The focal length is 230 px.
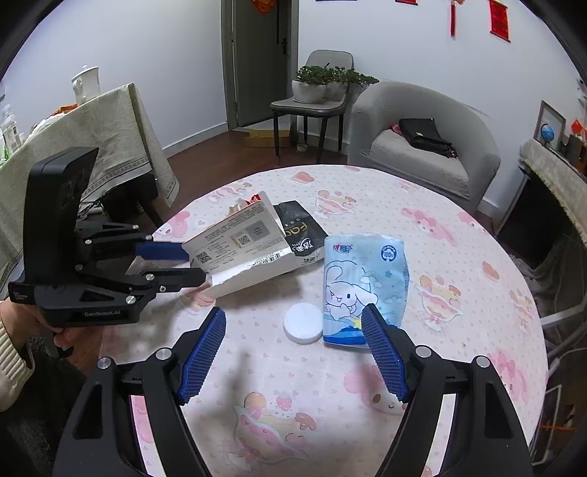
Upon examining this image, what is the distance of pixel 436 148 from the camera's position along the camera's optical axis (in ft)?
2.82

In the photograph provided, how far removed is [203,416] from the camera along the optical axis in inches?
4.31

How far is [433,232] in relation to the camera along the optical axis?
9.30 inches

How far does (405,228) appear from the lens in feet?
0.79

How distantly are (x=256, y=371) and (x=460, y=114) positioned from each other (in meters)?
1.43

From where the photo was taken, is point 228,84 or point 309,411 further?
point 228,84

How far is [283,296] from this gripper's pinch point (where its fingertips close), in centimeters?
5.1

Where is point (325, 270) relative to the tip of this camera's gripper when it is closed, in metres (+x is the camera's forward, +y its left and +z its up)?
(0.018, -0.021, 0.021)

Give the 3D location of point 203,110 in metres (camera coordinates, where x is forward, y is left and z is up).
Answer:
(1.762, 0.866, 1.321)

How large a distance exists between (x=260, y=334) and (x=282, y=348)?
0.065 feet

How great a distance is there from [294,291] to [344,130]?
5.317 ft

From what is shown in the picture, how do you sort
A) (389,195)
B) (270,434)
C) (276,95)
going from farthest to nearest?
(276,95)
(389,195)
(270,434)

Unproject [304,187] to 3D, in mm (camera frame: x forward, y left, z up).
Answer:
(292, -15, 80)

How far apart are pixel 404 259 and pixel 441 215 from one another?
0.632ft

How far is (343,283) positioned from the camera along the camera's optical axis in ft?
0.47

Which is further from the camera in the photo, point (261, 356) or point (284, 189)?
point (284, 189)

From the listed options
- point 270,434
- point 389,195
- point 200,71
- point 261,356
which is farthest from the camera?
point 200,71

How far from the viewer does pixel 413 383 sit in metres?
0.06

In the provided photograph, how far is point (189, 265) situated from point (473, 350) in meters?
0.27

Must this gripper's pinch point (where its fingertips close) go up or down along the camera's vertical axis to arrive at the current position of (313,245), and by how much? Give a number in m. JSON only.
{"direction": "up", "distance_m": 0.038}

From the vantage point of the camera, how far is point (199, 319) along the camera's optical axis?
16.1 centimetres

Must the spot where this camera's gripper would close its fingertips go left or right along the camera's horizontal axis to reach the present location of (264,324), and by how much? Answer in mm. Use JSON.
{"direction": "left", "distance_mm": 22}

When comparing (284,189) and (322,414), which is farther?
(284,189)

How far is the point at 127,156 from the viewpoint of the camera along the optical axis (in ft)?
1.54

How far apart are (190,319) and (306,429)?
0.12 m

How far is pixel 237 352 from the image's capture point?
0.14 m

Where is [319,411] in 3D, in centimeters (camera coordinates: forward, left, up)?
(11.6, -1.7, -10.6)
